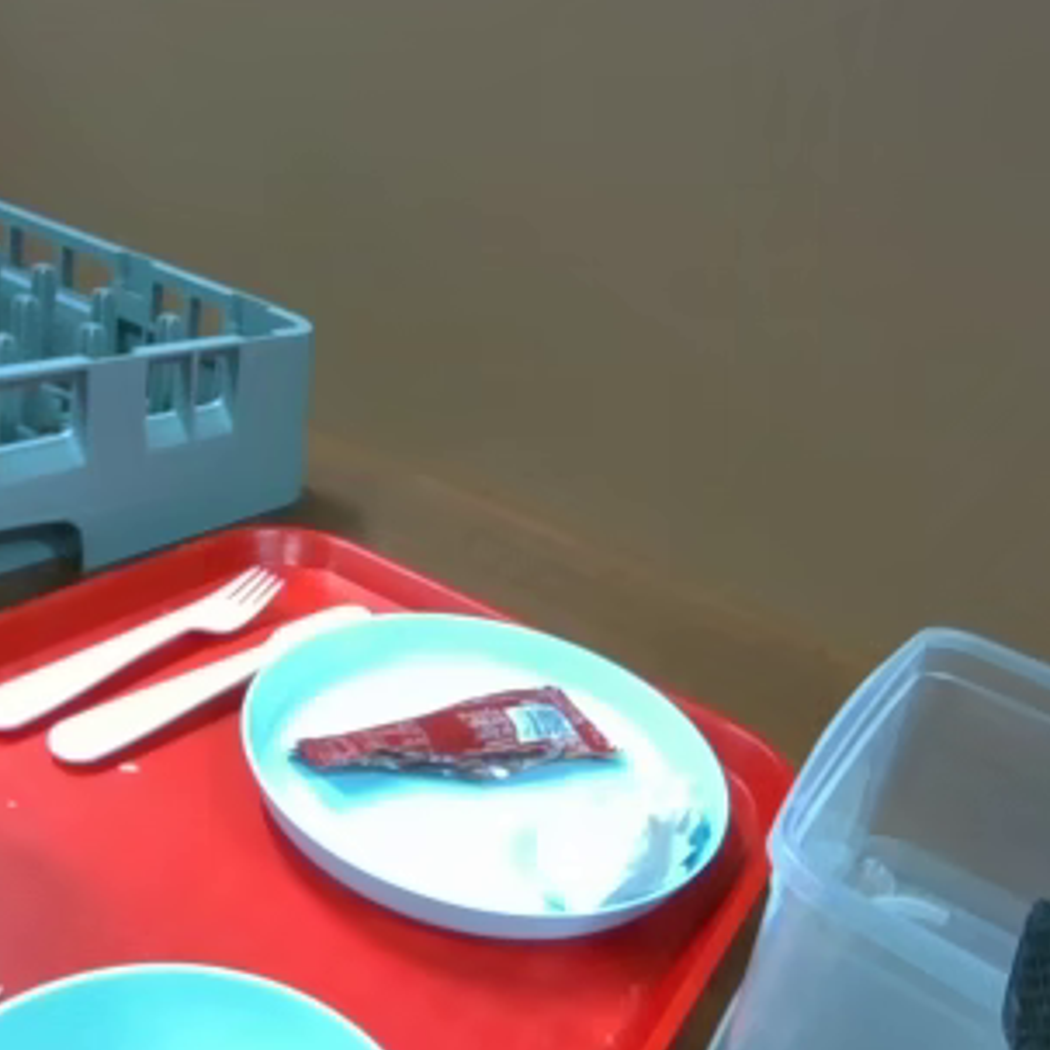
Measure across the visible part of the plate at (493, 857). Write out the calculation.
Real size ≈ 17.9 cm
Opposite edges: (246, 698), (716, 855)
Apparent size = √((716 − 246)² + (855 − 698)²) = 496 px
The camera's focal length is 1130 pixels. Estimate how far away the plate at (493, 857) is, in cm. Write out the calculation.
Distance from the camera = focal length × real size ÷ apparent size = 1130 × 17.9 ÷ 496 = 40.8 cm
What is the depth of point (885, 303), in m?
0.556
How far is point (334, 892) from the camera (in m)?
0.361
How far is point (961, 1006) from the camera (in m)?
0.240
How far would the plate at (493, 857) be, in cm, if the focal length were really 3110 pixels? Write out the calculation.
Distance from the camera = focal length × real size ÷ apparent size = 3110 × 17.9 ÷ 496 = 112.2 cm
